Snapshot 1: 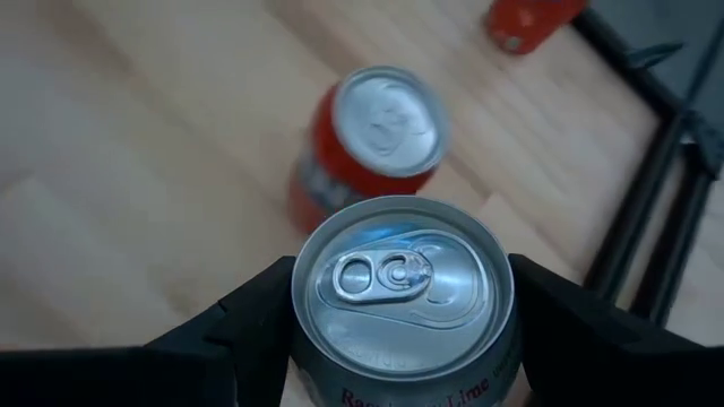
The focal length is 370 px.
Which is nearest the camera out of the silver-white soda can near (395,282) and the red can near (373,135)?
silver-white soda can

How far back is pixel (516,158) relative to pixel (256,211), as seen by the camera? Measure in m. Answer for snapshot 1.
0.086

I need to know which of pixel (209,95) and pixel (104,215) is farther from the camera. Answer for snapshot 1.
pixel (209,95)

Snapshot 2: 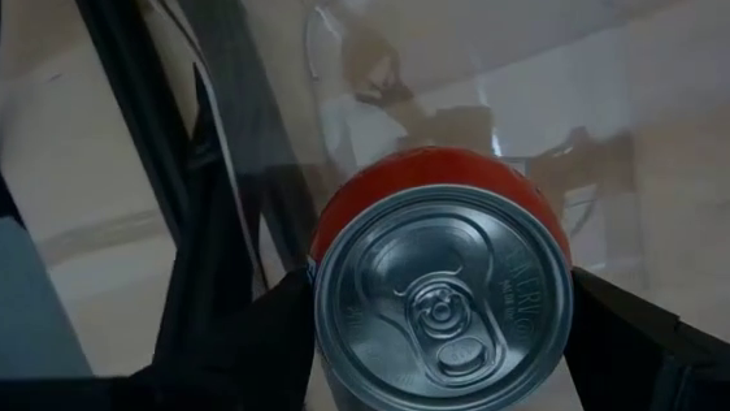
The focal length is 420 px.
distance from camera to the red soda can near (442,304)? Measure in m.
0.090

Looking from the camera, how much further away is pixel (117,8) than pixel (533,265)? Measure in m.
0.131

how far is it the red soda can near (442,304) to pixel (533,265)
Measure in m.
0.021

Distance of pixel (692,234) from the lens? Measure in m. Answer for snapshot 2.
0.201

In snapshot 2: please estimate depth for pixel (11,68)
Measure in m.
0.253

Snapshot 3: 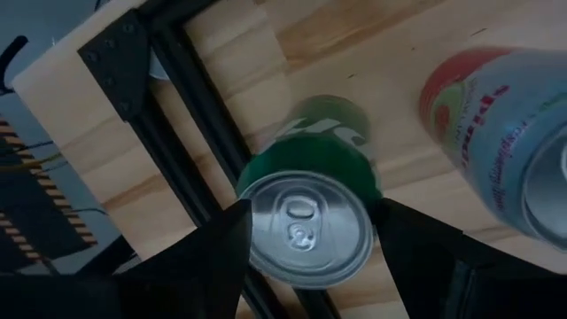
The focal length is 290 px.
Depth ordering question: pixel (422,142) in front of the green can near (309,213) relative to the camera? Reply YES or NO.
NO

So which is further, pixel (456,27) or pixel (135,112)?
pixel (135,112)

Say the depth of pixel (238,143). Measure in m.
0.228

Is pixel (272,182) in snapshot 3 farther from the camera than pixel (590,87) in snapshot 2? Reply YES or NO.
NO

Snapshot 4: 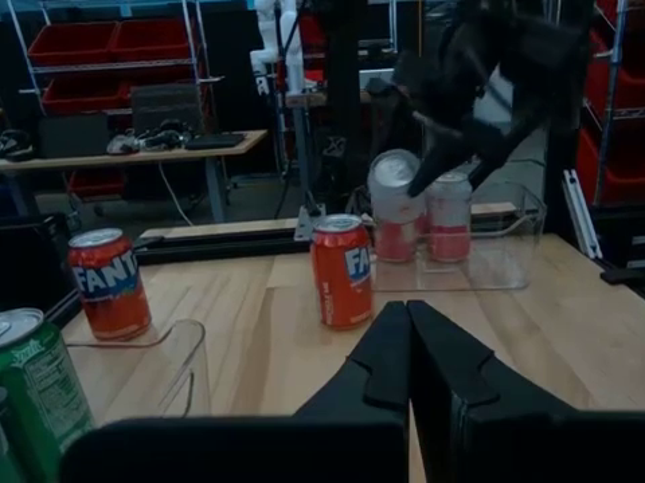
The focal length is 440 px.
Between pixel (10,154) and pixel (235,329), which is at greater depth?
pixel (10,154)

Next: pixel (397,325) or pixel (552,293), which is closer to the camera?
pixel (397,325)

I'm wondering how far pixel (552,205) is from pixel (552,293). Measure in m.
0.230

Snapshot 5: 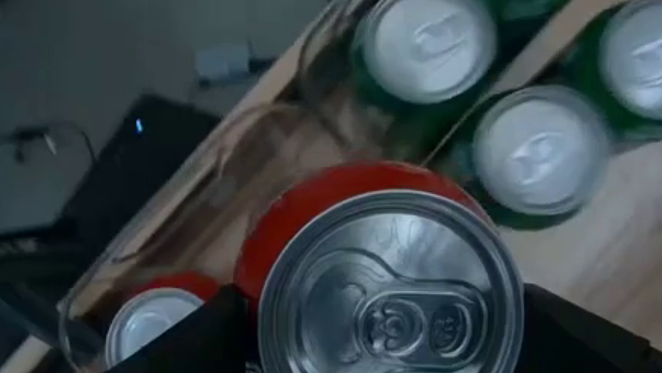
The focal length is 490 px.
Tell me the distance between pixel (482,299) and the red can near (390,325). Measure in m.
0.019

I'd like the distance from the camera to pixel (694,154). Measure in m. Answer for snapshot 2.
0.194

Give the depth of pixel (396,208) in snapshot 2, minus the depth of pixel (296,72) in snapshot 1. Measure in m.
-0.205

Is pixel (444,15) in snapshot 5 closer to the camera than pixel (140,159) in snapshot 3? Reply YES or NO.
YES

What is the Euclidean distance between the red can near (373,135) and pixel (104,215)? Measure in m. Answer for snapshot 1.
0.183

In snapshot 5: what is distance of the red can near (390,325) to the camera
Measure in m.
0.097

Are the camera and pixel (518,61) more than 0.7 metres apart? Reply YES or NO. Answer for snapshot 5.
NO

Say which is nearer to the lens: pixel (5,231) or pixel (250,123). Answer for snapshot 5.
pixel (250,123)

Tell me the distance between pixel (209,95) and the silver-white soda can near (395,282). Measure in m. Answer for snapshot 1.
0.237

